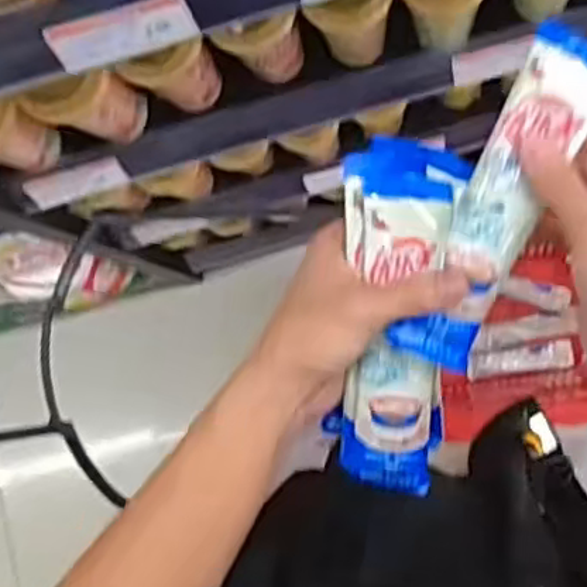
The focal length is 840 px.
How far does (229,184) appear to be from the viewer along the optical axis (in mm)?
1105

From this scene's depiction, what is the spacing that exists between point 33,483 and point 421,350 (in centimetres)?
137.1

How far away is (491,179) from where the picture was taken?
1.325 feet

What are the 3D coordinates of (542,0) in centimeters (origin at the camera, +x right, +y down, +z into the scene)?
(23.1, -27.2, 74.3)

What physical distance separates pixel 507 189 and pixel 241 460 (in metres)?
0.191

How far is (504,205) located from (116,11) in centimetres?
31.0

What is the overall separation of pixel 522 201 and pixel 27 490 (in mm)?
1442

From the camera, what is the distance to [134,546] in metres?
0.434

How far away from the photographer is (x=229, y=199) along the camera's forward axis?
113.4 centimetres

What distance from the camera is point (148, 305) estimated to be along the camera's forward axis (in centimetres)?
164.1

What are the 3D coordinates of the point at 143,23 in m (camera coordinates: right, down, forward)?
(-0.100, -0.184, 0.572)

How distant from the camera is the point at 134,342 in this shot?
1.653 meters

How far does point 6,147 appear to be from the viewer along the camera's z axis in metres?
0.779

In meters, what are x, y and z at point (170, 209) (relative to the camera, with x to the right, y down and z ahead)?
(-0.160, -0.112, 1.125)

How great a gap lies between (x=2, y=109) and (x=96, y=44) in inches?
6.97

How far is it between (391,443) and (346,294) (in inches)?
3.69

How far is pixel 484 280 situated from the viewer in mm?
414

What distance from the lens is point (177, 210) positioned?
113.5cm
